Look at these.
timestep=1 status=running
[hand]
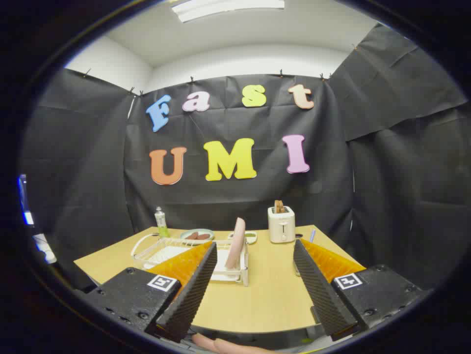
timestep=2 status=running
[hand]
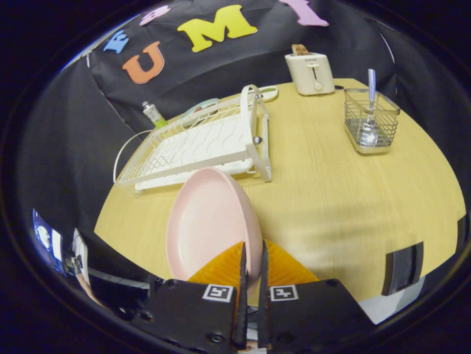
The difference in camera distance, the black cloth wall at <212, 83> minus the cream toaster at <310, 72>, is 359 millimetres.
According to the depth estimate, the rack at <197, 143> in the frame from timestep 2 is 415 millimetres from the camera.
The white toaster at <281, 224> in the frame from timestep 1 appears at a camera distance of 655 millimetres.
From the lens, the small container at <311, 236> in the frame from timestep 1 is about 633 millimetres away.
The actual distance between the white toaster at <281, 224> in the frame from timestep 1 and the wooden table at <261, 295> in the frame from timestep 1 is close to 403 millimetres.
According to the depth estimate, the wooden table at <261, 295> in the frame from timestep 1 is 297 millimetres from the camera.
